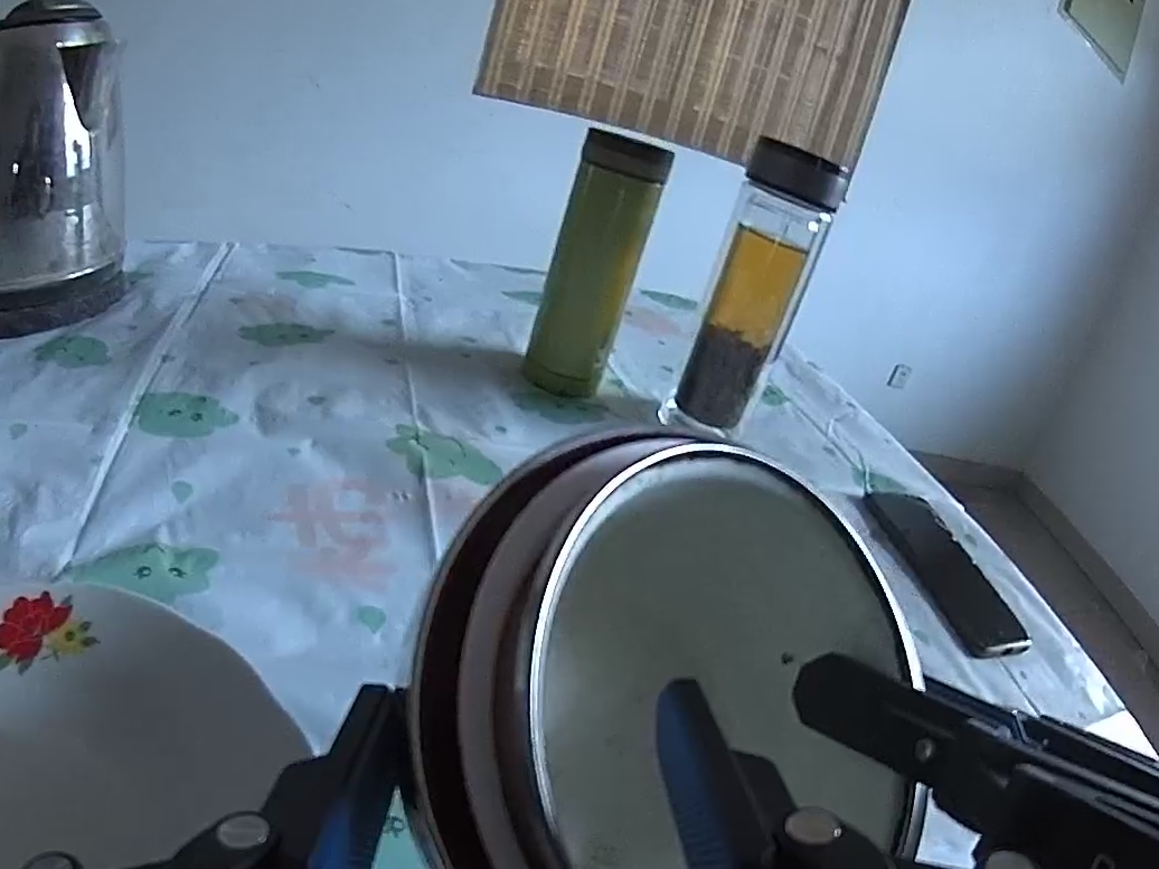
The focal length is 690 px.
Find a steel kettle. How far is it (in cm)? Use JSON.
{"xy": [21, 166], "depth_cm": 33.1}
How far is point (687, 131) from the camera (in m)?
1.644
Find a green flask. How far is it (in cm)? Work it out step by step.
Position in the image: (596, 266)
Endpoints: (552, 255), (635, 279)
Size in pixels = sqrt((635 - 552)**2 + (279 - 255)**2) = 86 px
Real size ~ 5.9 cm
Depth = focal length * real size / size in pixels = 690 * 5.9 / 86 = 47.3 cm
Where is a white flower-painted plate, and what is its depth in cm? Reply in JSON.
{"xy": [27, 770], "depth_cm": 16.2}
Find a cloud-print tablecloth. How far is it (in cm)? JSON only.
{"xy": [284, 456], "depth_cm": 34.5}
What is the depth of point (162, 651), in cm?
19.1
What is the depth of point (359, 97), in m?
1.400
